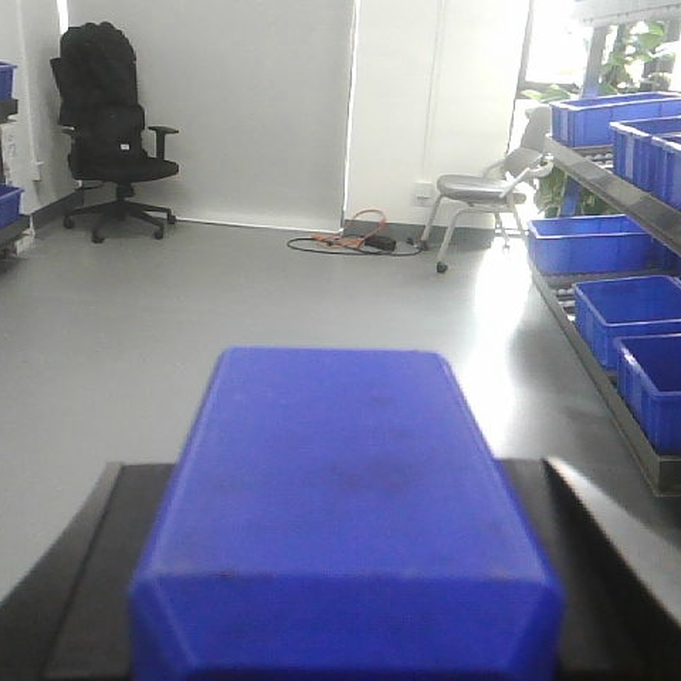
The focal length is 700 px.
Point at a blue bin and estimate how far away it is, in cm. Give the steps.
Location: (356, 545)
Endpoints: (158, 514), (522, 514)
Apparent span = 522 - 158 = 364 px
True span ≈ 3.9 cm
Distance from the camera = focal length * true span / apparent span = 700 * 3.9 / 364 = 7.5 cm
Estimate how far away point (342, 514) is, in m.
0.075
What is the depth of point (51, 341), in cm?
252.6
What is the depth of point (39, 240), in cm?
364.0
